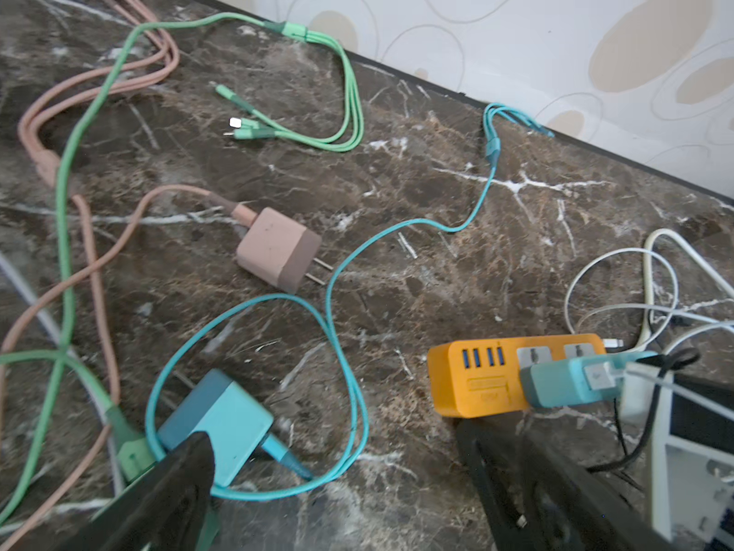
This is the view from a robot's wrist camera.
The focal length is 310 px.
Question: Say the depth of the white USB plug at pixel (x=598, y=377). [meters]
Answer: 0.187 meters.

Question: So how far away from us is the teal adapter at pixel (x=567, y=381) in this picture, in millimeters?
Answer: 193 millimeters.

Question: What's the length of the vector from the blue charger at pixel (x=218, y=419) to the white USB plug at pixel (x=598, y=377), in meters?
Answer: 0.222 meters.

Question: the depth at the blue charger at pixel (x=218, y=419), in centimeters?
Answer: 16.6 centimeters.

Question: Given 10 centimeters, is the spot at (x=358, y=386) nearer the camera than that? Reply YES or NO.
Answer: NO.

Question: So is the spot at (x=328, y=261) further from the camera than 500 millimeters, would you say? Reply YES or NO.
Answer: NO.

